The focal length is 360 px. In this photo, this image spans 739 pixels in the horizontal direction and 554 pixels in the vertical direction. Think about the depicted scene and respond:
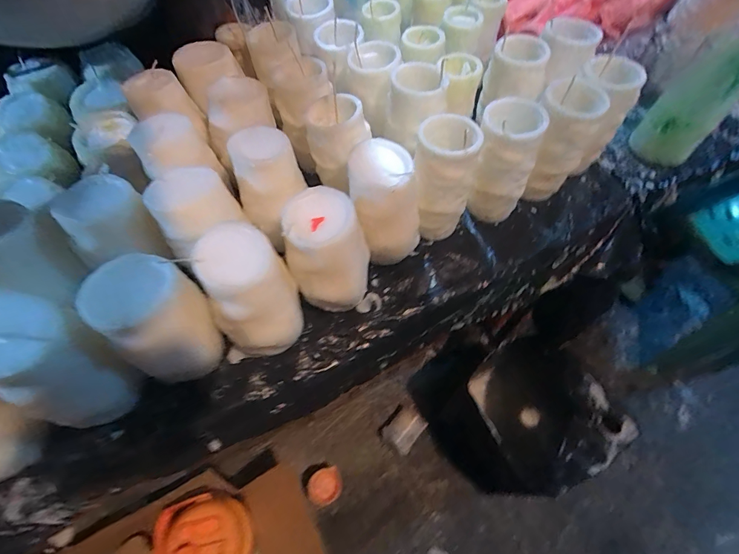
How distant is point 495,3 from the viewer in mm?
468

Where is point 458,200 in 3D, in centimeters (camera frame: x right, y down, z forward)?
(8.6, -7.4, 35.3)

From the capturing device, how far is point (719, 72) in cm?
39.0

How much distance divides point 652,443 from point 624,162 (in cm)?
88.0

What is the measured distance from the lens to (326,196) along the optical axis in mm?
294

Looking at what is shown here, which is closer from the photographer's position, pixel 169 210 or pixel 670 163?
pixel 169 210

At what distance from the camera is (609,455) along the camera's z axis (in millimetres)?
634

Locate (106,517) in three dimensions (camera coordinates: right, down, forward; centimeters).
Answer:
(-46.8, 42.8, 64.6)

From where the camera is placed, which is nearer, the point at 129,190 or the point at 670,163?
the point at 129,190

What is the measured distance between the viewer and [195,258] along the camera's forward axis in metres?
0.254

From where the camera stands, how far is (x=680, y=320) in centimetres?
112.1

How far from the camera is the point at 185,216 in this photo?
0.976 ft

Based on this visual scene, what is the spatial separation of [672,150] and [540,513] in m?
0.835

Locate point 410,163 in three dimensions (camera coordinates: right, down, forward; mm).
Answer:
(34, -95, 305)

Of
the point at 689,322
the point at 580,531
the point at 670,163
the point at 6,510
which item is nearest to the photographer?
the point at 6,510

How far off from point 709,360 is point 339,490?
3.671ft

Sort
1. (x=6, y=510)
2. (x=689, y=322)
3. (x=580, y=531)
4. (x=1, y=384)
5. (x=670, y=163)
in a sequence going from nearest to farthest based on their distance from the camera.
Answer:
(x=1, y=384)
(x=6, y=510)
(x=670, y=163)
(x=580, y=531)
(x=689, y=322)

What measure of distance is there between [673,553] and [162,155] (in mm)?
1288

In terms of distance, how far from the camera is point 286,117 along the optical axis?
0.406 metres

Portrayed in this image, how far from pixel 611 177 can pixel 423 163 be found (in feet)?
0.965

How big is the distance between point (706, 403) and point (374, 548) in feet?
3.344

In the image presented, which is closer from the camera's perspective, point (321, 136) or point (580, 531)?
point (321, 136)

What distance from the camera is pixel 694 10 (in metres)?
0.547
